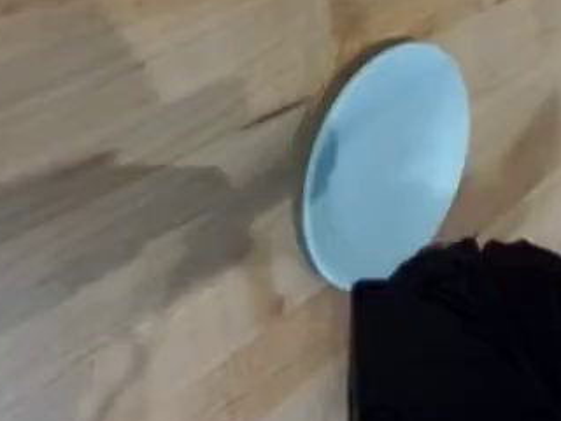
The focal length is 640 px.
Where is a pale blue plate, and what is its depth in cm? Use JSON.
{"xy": [386, 158], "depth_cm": 28.5}
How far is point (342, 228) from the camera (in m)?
0.277
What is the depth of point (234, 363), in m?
0.261
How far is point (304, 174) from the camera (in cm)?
25.5
